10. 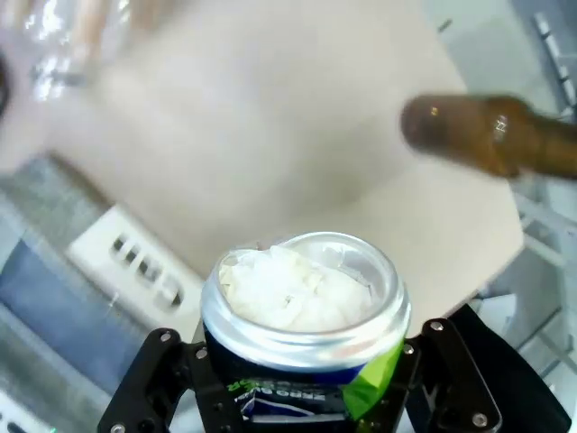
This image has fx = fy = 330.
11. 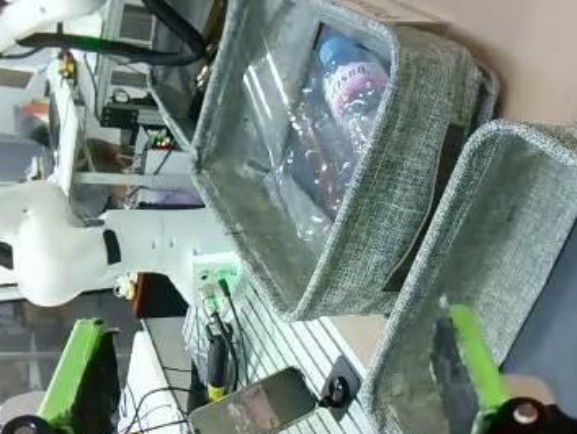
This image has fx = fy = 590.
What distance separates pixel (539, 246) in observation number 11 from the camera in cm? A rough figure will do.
Pixel (539, 246) in observation number 11 appears at a camera distance of 35 cm.
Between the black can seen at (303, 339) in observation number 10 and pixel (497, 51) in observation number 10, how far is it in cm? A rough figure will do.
The actual distance between pixel (497, 51) in observation number 10 and the black can seen at (303, 339) in observation number 10 is close to 145 cm.
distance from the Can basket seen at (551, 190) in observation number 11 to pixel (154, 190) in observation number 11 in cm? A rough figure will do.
The real-world distance between the Can basket seen at (551, 190) in observation number 11 and pixel (154, 190) in observation number 11 is approximately 256 cm.
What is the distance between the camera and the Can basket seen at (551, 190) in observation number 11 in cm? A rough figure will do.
The range from the camera to the Can basket seen at (551, 190) in observation number 11 is 34 cm.
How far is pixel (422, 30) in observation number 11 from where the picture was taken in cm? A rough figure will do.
The depth of pixel (422, 30) in observation number 11 is 42 cm.
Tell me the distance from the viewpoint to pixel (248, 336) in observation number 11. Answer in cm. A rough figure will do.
Measured from the camera, pixel (248, 336) in observation number 11 is 104 cm away.
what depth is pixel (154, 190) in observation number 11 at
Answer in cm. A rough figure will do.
The range from the camera to pixel (154, 190) in observation number 11 is 277 cm.
